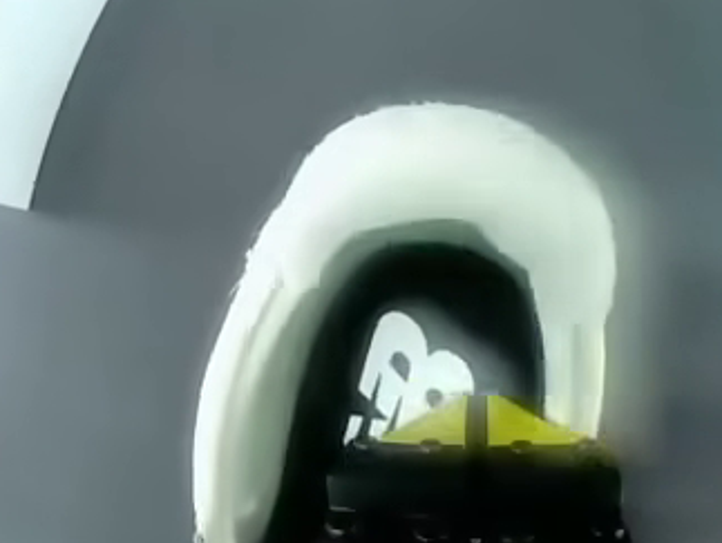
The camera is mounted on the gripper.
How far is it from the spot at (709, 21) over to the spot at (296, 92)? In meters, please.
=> 0.192 metres
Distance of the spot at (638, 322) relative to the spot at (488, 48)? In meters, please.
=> 0.122 metres
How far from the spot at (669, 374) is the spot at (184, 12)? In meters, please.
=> 0.253 metres
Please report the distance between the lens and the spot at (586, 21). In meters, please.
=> 0.159 metres
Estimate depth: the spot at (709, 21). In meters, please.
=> 0.152 metres
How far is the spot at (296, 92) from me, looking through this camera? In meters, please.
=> 0.169 metres
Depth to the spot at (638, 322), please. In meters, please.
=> 0.155 metres
